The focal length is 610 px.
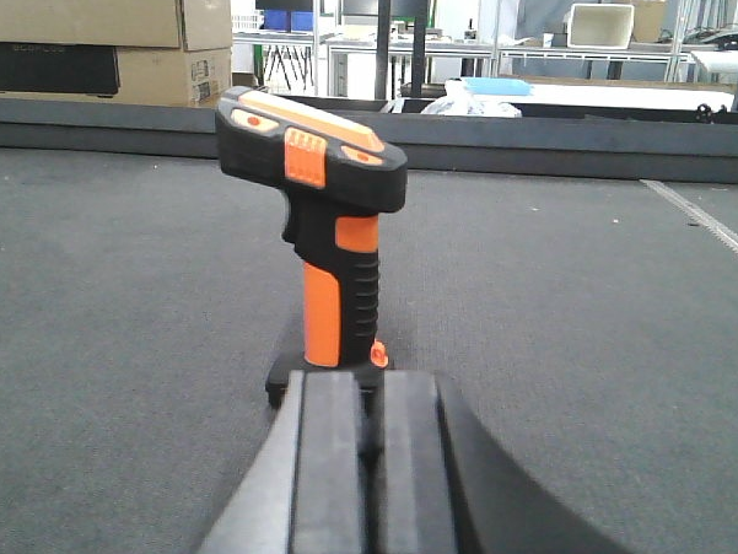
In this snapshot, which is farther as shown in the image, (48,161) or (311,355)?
(48,161)

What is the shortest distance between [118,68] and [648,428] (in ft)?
3.014

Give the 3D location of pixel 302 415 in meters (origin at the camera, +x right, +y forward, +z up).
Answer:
(-0.011, 0.101, -0.023)

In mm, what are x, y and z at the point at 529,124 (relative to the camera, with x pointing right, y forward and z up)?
(235, 887, 223)

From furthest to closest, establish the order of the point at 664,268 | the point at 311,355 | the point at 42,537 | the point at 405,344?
1. the point at 664,268
2. the point at 405,344
3. the point at 311,355
4. the point at 42,537

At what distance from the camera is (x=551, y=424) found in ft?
1.242

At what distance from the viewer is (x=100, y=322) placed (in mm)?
486

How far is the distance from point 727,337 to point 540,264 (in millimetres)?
175

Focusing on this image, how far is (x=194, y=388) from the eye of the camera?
40.8 cm

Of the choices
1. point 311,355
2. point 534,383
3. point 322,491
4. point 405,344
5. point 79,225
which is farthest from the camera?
point 79,225

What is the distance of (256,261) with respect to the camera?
604 mm

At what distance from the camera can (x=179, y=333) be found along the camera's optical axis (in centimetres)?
47.3

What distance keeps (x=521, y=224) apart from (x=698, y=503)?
0.430 meters

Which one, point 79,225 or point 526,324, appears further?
point 79,225

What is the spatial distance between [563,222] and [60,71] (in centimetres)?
80.8

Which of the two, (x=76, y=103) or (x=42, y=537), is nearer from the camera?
(x=42, y=537)

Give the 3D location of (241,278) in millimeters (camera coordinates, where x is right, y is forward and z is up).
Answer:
(-118, 565, -1)

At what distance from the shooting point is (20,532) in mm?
299

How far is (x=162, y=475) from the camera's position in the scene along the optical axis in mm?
335

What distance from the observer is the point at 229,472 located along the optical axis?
33.8 centimetres

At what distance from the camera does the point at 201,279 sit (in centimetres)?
56.1
